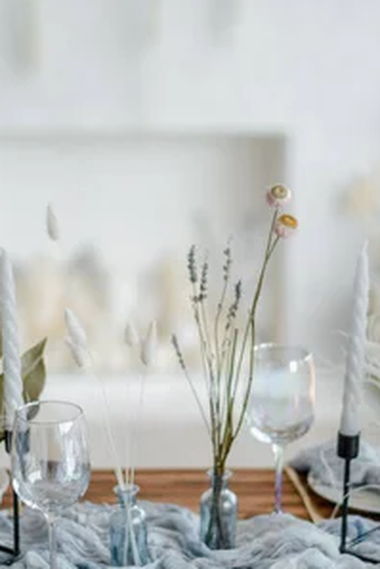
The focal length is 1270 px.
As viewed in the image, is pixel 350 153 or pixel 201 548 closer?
pixel 201 548

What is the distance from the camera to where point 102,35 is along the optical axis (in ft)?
12.2

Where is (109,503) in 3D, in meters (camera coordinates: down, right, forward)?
(0.30, -0.11, 1.75)

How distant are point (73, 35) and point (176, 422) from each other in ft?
3.89

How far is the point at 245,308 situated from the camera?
12.3ft

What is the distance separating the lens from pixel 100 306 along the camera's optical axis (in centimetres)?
398

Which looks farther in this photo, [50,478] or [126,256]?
[126,256]

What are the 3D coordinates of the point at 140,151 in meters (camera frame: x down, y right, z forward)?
(-0.41, -0.15, 3.96)

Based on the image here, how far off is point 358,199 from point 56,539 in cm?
249

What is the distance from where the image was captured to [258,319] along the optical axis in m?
4.00

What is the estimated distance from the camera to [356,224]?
12.5ft

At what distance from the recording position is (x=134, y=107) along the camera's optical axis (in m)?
3.77

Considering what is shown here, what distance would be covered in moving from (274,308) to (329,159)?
514 mm

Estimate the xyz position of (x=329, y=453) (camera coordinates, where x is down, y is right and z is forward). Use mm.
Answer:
(249, 205, 1868)

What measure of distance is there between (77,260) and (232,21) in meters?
0.87

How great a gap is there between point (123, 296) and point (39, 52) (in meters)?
0.80

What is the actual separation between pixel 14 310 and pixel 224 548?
0.40 metres

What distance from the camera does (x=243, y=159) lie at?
3986 mm

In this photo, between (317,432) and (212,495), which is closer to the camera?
(212,495)

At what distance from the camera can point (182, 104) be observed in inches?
148

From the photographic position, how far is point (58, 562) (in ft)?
4.89
